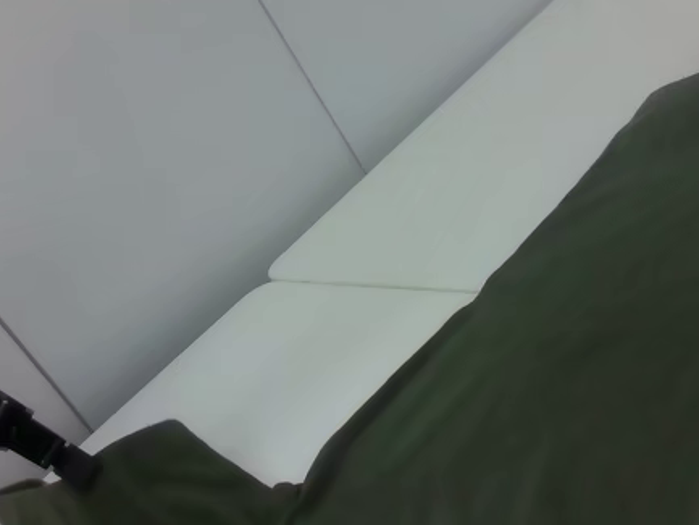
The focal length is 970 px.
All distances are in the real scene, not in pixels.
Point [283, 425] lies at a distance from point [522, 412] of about 19.4 cm.
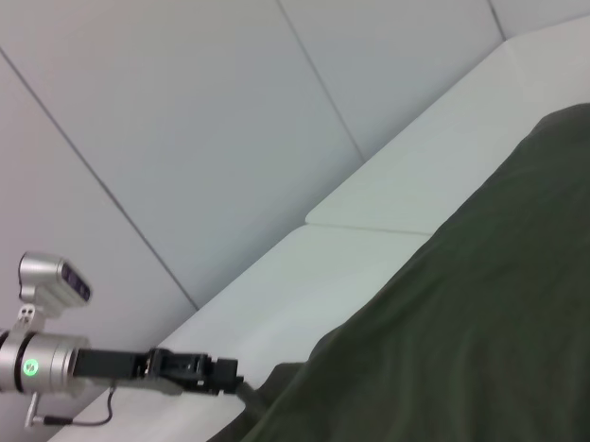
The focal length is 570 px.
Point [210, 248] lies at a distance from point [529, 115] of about 49.7 cm.
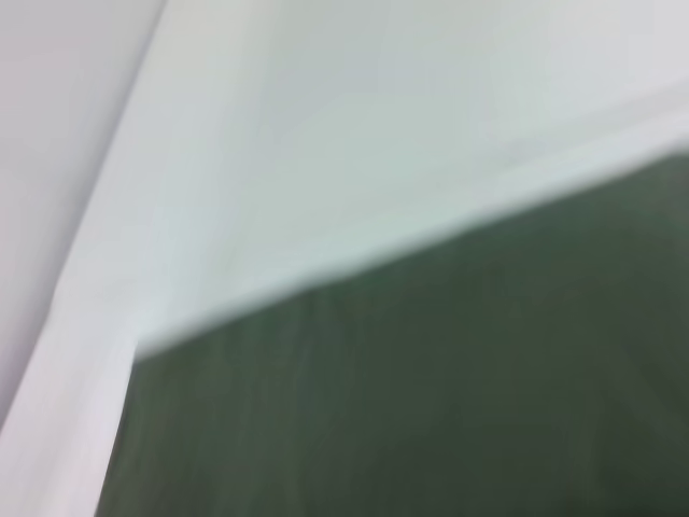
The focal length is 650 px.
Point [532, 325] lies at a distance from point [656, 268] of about 7.0 cm.
